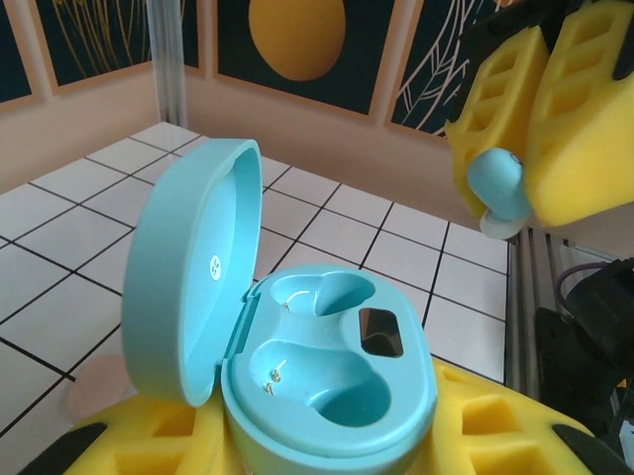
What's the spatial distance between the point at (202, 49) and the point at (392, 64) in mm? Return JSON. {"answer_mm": 366}
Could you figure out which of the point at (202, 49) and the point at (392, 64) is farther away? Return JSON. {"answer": "point at (202, 49)"}
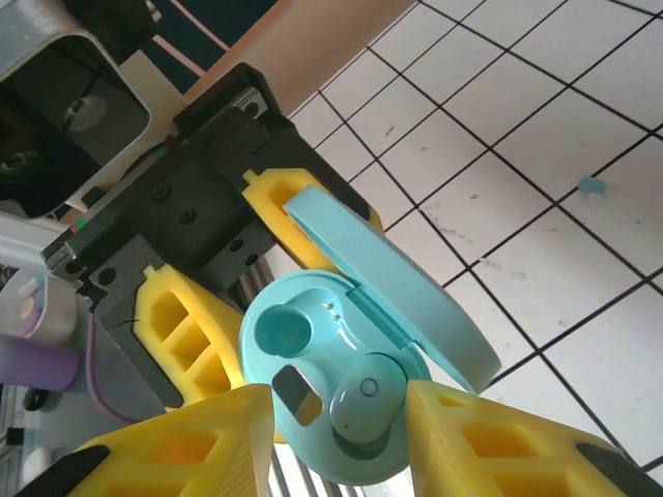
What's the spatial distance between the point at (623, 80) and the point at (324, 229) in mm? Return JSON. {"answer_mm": 460}
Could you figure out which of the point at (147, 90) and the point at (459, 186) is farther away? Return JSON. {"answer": "point at (459, 186)"}
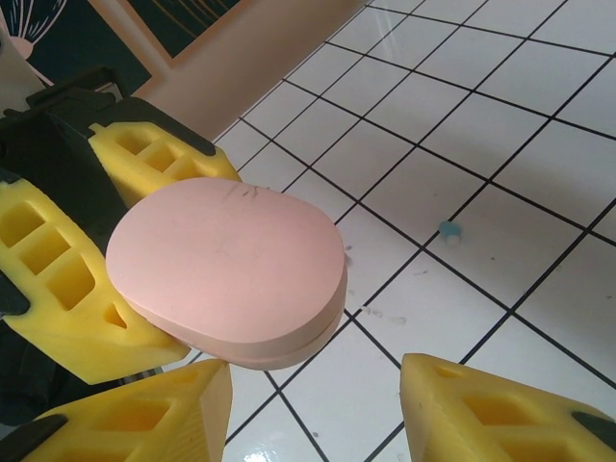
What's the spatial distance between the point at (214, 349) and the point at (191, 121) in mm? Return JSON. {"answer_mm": 660}
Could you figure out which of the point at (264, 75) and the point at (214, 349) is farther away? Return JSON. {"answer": "point at (264, 75)"}
